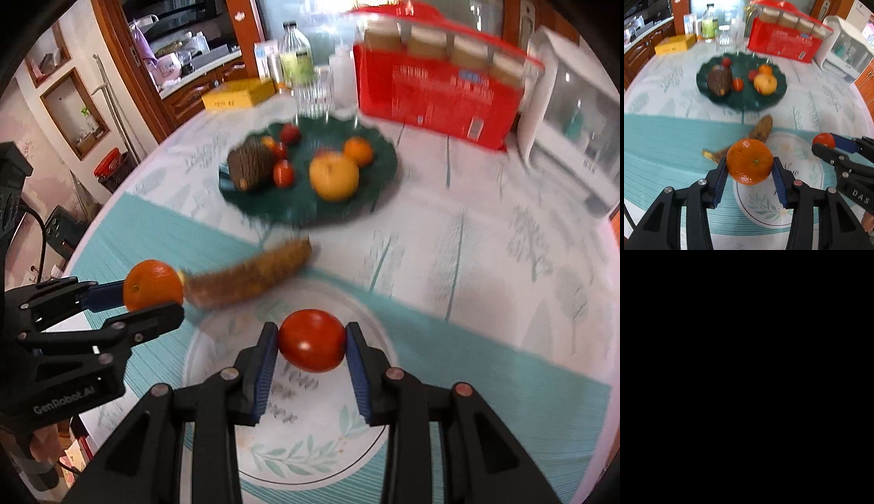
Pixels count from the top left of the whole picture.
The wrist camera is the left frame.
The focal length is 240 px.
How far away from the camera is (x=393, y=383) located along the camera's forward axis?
0.07 metres

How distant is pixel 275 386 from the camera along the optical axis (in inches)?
7.31

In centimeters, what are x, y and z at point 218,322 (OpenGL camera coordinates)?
(-9.2, -5.5, -22.0)

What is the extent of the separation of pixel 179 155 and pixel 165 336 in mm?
380

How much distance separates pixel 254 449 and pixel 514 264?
33.6 centimetres

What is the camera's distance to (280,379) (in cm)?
18.8

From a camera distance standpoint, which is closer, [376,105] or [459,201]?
[459,201]

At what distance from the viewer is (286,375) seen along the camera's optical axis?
0.19 m

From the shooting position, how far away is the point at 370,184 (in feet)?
0.84

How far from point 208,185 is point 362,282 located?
0.27 metres

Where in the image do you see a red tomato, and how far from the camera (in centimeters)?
[312, 340], 10.5 centimeters

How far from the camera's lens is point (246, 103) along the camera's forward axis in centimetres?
45.0

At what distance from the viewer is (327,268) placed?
23.4 cm

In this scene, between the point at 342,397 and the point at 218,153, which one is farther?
the point at 218,153

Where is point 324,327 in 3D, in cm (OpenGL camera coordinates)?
(0.6, -2.8, -10.9)

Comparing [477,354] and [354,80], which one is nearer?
[477,354]

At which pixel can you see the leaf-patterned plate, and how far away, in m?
(311, 461), 0.149 m

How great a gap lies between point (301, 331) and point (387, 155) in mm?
263

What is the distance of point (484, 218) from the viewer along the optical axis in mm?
237
